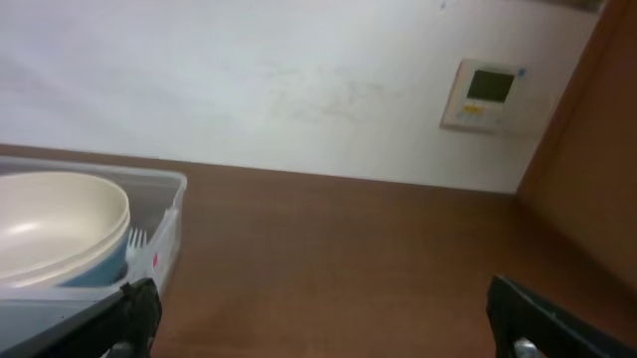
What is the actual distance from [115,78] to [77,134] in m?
0.14

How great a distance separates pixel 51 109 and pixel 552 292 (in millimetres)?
857

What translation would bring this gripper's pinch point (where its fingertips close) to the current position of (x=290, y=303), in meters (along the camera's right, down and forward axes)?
(-0.028, 0.106, 0.265)

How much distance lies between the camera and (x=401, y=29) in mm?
552

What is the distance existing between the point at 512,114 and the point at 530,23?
167mm

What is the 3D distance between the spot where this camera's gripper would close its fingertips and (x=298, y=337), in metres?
0.26

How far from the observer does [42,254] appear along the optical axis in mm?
326

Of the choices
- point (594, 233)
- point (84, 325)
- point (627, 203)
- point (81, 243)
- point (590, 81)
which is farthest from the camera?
point (590, 81)

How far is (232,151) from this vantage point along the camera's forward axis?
632 mm

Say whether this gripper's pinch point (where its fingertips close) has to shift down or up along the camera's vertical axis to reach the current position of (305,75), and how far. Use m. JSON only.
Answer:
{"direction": "up", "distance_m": 0.218}

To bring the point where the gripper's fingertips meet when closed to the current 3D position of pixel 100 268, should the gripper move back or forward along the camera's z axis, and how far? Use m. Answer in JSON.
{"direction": "forward", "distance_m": 0.187}

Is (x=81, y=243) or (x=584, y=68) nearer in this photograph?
(x=81, y=243)

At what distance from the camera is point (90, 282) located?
275mm

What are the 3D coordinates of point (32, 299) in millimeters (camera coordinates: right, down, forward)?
(-192, 83, 217)

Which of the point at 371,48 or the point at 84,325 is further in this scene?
the point at 371,48

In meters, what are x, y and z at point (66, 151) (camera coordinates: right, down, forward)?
(-0.460, -0.048, 0.590)

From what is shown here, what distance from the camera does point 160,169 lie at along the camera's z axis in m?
0.59

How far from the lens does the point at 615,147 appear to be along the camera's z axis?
53.8cm

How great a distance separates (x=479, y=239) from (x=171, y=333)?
479mm

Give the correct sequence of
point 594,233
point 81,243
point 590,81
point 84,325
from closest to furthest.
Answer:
1. point 84,325
2. point 81,243
3. point 594,233
4. point 590,81

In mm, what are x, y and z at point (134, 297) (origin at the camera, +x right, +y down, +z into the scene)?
(-47, 31, 83)

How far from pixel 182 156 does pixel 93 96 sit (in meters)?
0.18

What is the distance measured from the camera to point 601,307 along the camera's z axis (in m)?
0.43

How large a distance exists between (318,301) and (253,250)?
0.12 meters

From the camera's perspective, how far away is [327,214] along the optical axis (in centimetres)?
53.9

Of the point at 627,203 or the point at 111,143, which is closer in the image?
the point at 627,203

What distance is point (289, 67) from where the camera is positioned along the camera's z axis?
0.57m
